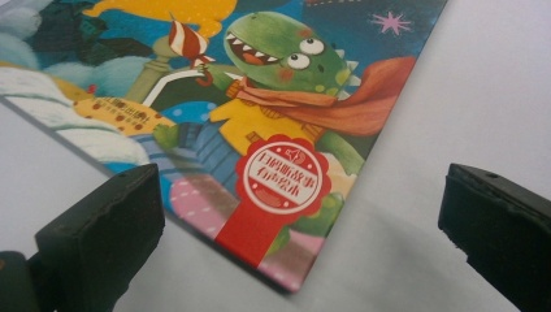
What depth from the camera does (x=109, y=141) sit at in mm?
118

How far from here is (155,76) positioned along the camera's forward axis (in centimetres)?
13.6

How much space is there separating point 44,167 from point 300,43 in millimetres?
132

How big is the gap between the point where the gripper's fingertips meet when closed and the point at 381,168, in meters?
0.040

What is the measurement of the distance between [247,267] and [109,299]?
0.165 feet

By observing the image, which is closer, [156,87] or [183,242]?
[183,242]

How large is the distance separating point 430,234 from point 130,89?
145mm

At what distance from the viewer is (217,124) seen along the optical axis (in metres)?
0.123

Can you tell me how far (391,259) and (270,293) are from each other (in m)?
0.046

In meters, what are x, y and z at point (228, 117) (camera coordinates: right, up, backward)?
(-0.021, 0.017, -0.125)

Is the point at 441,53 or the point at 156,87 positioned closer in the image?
the point at 156,87

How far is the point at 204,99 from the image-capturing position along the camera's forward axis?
0.425 ft

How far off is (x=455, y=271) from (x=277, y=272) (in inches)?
2.62

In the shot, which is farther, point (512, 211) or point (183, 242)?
point (183, 242)

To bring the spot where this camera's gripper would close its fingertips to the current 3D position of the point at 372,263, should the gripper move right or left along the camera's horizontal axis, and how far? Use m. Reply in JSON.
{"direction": "right", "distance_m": 0.027}

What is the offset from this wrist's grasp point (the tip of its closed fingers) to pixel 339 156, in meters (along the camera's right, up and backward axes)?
(0.018, 0.006, -0.004)

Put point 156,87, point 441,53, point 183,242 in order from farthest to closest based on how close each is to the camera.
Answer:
point 441,53
point 156,87
point 183,242

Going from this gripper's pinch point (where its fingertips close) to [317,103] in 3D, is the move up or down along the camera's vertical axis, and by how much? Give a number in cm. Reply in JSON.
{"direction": "up", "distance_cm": 3.0}

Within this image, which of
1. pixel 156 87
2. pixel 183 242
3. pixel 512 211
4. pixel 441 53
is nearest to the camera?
pixel 512 211

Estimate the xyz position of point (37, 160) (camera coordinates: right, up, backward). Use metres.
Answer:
(-0.103, -0.002, -0.121)

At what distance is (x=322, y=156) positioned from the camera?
116 millimetres

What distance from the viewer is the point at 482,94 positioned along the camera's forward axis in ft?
0.473

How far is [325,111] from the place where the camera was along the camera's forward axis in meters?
0.127

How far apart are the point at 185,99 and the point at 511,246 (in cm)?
12.4

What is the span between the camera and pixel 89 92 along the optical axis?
131 millimetres

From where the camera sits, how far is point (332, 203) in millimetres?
107

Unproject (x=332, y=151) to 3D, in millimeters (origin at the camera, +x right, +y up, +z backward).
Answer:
(24, 2, -118)
